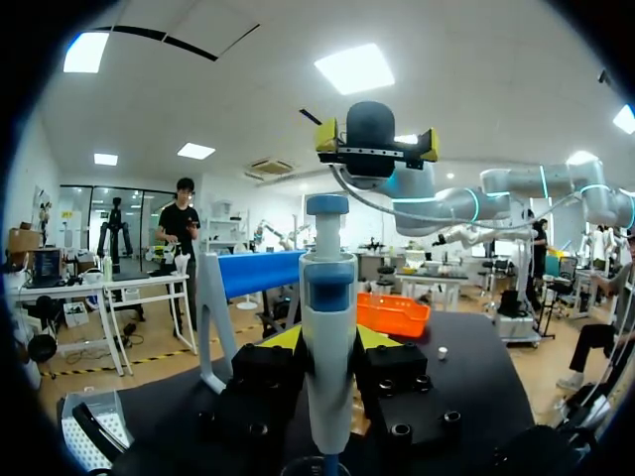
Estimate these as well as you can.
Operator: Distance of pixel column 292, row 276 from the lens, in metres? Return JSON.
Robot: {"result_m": 0.43}
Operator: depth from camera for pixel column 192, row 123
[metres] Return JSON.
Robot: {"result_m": 2.10}
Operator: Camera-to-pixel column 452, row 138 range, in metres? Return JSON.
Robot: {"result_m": 2.46}
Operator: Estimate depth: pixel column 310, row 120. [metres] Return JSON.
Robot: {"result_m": 2.44}
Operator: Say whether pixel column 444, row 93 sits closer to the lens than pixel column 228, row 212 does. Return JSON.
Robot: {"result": true}
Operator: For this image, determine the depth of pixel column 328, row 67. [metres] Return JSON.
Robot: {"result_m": 1.36}
